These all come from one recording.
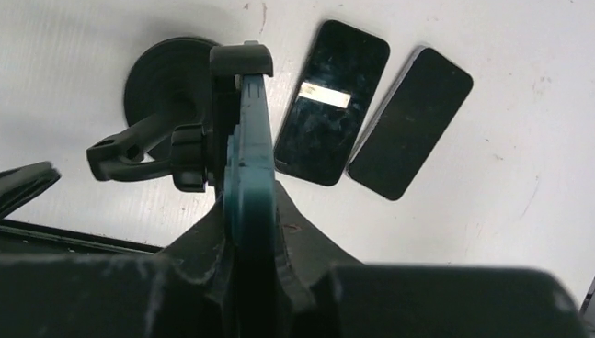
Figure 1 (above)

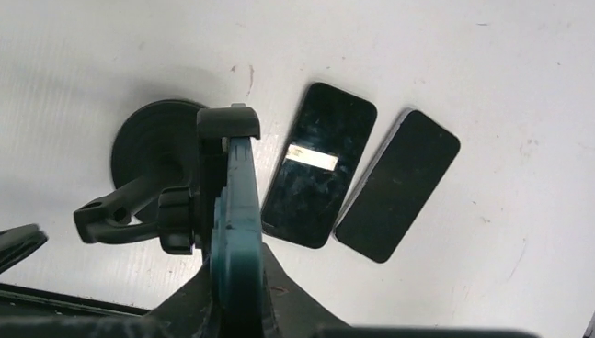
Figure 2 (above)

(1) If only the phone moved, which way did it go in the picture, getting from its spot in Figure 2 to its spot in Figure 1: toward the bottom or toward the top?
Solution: toward the top
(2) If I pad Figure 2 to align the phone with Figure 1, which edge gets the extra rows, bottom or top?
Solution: bottom
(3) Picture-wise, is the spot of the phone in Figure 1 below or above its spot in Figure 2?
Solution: above
